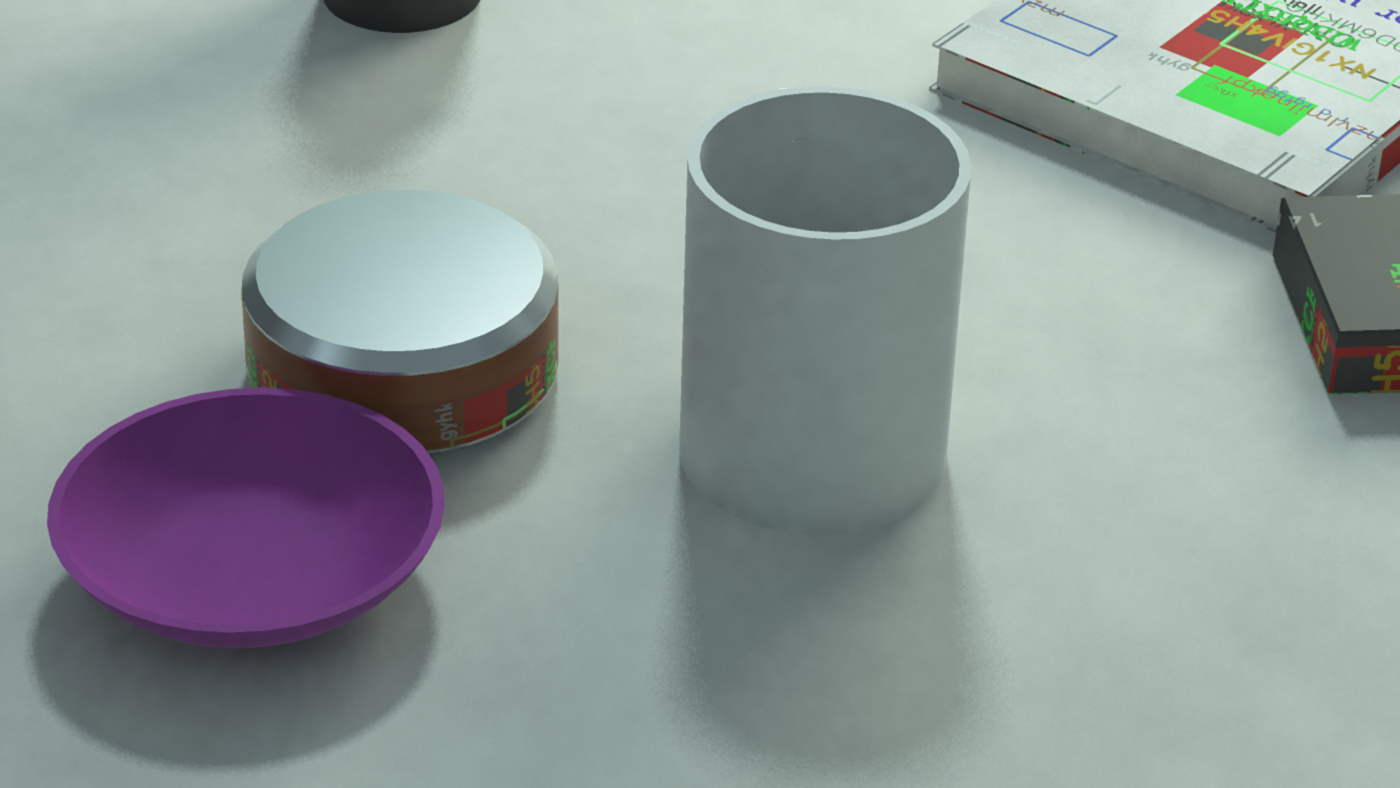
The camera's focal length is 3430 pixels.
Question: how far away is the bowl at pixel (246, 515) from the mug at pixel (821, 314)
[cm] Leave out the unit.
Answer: 15.9

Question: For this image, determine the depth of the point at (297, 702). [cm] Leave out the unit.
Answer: 83.1

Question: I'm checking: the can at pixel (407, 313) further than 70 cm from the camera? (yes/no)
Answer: Yes

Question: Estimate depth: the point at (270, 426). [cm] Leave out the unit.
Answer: 89.4

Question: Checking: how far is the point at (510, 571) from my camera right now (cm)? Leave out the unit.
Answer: 87.3

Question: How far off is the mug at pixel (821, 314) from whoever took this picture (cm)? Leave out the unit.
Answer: 84.7

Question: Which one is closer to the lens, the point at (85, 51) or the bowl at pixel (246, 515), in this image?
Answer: bowl at pixel (246, 515)

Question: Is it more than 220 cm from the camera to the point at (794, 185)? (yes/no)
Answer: No

